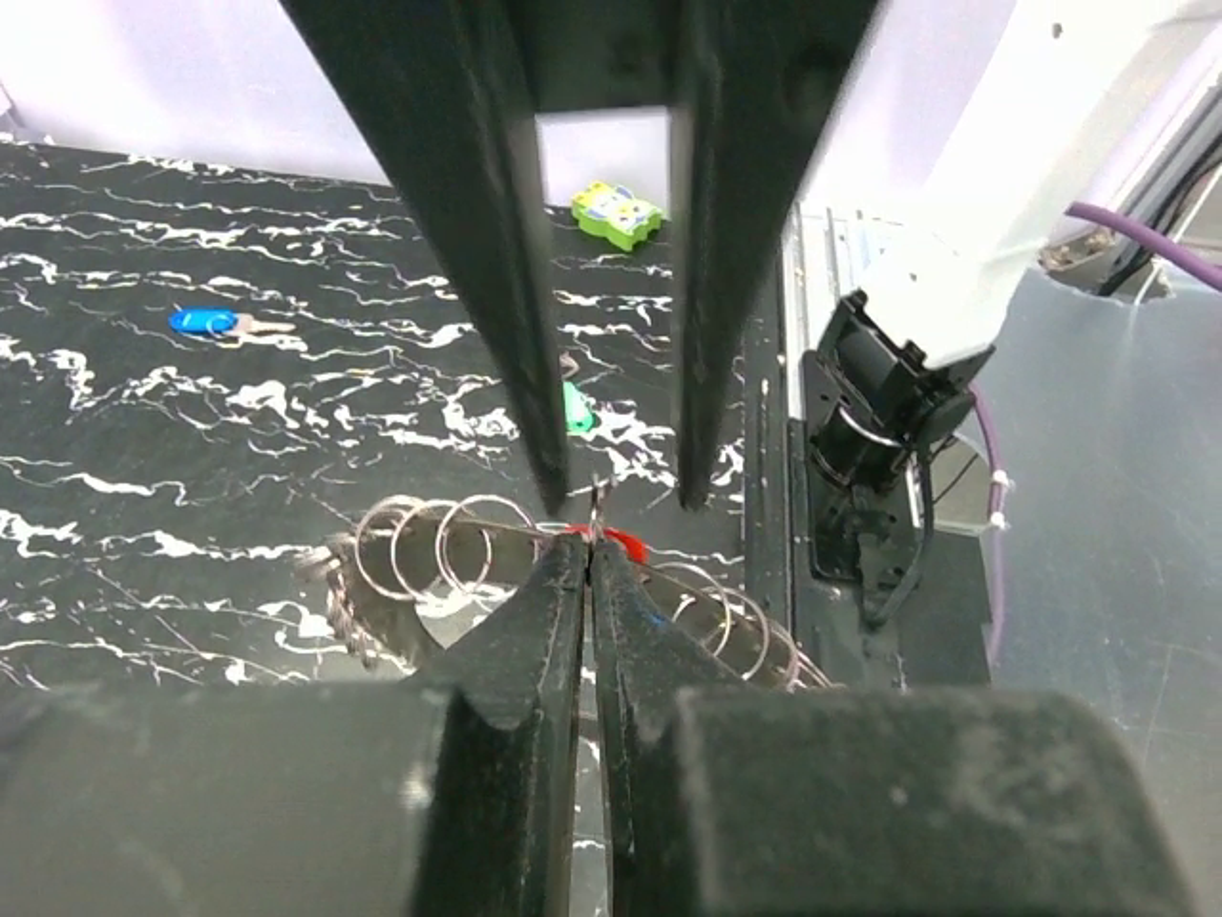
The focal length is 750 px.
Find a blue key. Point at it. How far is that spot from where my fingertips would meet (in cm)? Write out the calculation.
Where the fingertips would meet: pixel (587, 556), depth ≈ 14.9 cm
Blue key: pixel (188, 319), depth ≈ 57.3 cm
Ahead = object depth - fingertip depth = 57.3 - 14.9 = 42.4 cm
Right of the fingertips ≈ -31.4 cm
Down from the fingertips ≈ -13.0 cm
Straight-line distance = √(ahead² + right² + down²) = √(42.4² + (-31.4)² + (-13.0)²) = 54.3 cm
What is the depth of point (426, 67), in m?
0.085
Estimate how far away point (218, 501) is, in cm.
48.4
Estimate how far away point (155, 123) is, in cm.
70.2
